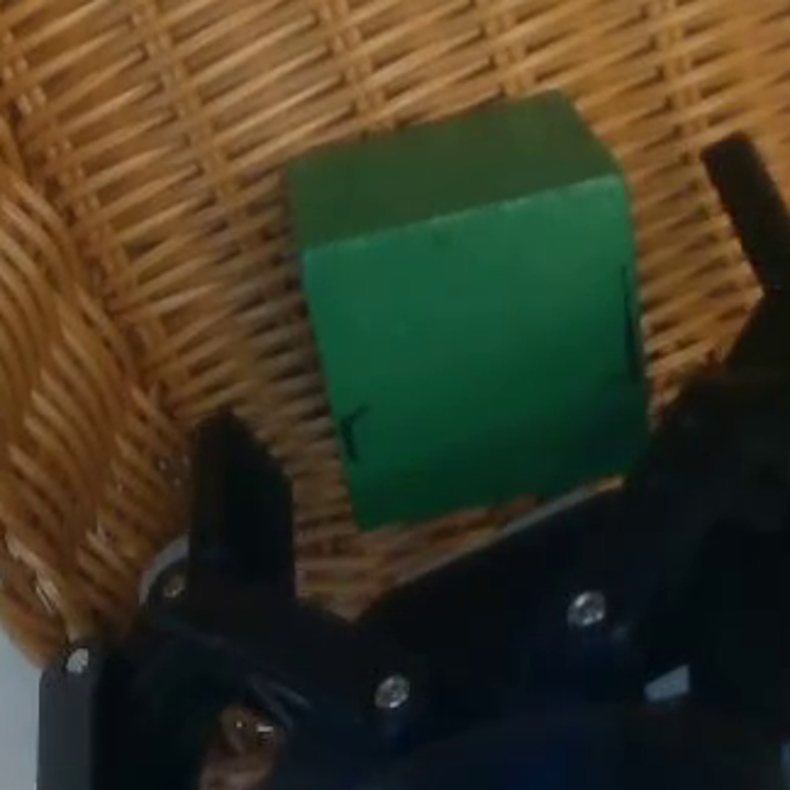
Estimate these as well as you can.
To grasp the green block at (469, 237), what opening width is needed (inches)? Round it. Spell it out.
Two inches.
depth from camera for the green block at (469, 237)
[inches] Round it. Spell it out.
Nine inches.
